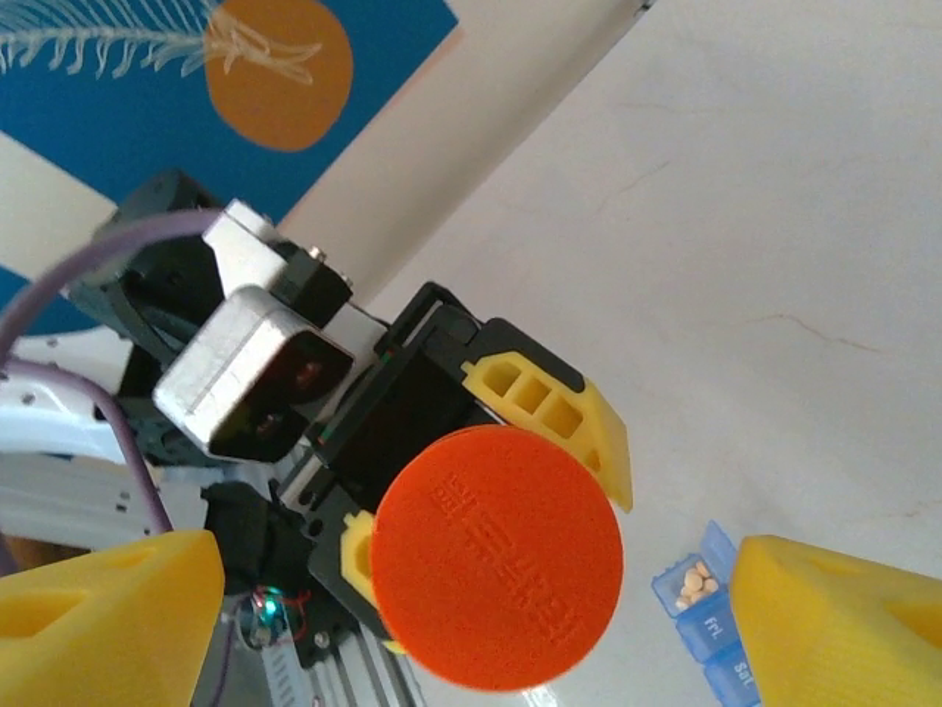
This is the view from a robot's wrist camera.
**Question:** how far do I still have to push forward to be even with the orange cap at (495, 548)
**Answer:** roughly 0.012 m

